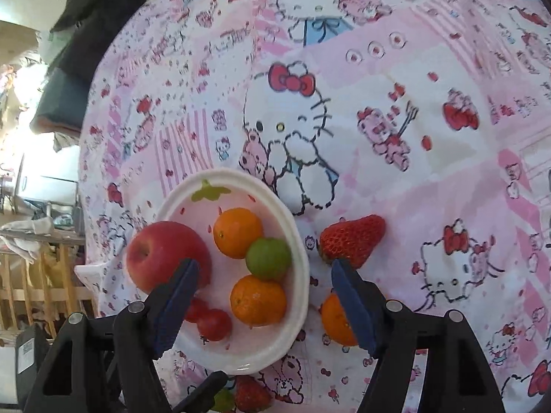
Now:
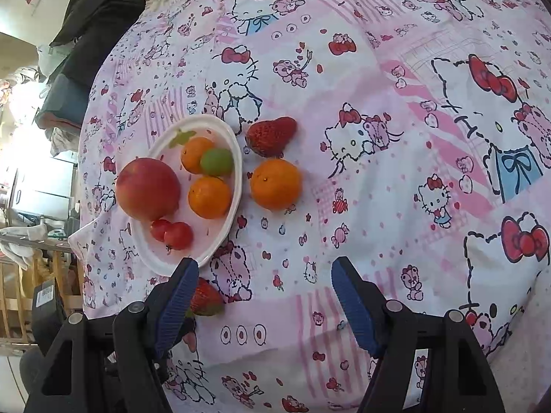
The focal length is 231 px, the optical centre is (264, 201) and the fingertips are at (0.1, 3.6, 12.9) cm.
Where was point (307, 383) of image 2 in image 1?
out of view
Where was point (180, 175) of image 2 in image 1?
[209, 240]
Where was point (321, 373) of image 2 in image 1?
out of view
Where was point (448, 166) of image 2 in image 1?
[525, 315]
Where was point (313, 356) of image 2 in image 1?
out of view
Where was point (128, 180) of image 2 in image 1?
[144, 259]
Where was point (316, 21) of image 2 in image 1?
[417, 52]
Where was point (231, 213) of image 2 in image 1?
[289, 332]
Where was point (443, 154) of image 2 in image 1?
[527, 303]
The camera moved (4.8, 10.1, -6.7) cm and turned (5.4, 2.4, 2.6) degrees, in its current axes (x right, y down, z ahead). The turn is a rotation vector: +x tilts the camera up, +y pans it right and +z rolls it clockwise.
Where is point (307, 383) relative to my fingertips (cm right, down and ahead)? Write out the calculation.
Same point in image 1: out of view, so can't triangulate
Depth ≈ 13.9 cm
Right of the camera ≈ 3.4 cm
Down from the camera ≈ 14.5 cm
From the fingertips = (right, down, depth) - fingertips = (3.4, 14.5, 13.9) - (0.1, 3.6, 12.9) = (3.3, 10.9, 1.0) cm
Between the fingers? no
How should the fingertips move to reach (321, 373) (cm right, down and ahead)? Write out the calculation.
Same point in image 1: out of view, so can't triangulate
Depth ≈ 13.8 cm
Right of the camera ≈ 4.4 cm
Down from the camera ≈ 13.3 cm
From the fingertips = (right, down, depth) - fingertips = (4.4, 13.3, 13.8) - (0.1, 3.6, 12.9) = (4.3, 9.7, 0.9) cm
Between the fingers? no
